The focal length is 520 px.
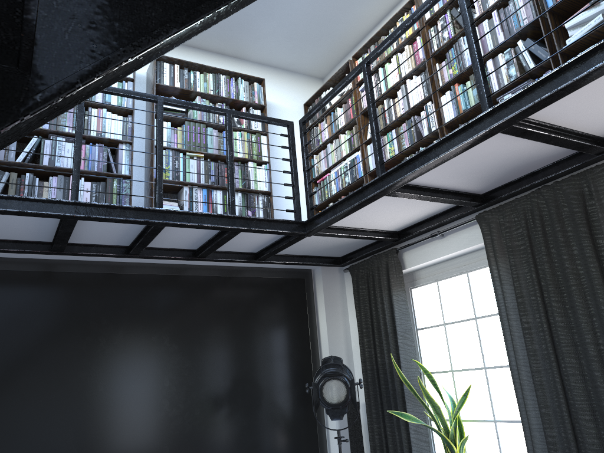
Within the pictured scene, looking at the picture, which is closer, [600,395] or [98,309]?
[600,395]

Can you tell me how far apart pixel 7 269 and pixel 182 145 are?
5.17 feet

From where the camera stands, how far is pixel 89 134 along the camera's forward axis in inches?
156

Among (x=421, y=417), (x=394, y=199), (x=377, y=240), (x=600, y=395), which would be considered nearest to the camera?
(x=600, y=395)

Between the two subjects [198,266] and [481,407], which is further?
[198,266]

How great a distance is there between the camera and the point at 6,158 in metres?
3.63

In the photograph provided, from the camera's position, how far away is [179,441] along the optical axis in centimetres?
393

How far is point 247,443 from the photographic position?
417 centimetres

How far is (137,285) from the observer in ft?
13.6

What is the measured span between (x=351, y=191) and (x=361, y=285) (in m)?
0.84

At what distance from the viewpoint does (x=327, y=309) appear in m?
4.80

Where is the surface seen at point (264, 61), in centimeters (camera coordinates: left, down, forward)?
(38, -147, 533)

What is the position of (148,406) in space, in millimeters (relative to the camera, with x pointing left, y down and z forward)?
(1144, 1504, 3907)

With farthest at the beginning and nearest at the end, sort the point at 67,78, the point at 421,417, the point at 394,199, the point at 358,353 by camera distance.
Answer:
the point at 358,353 → the point at 421,417 → the point at 394,199 → the point at 67,78

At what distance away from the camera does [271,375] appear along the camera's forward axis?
14.6 feet

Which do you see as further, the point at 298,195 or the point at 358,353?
the point at 358,353

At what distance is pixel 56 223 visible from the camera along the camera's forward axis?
3.40 m

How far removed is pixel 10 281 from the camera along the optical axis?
3729 millimetres

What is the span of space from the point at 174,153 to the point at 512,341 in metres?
2.84

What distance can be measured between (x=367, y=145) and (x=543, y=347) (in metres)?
2.10

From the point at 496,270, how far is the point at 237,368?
7.35 feet

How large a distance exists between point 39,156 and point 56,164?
0.56 ft

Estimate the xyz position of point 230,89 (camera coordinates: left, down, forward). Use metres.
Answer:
(0.65, -1.05, 4.73)
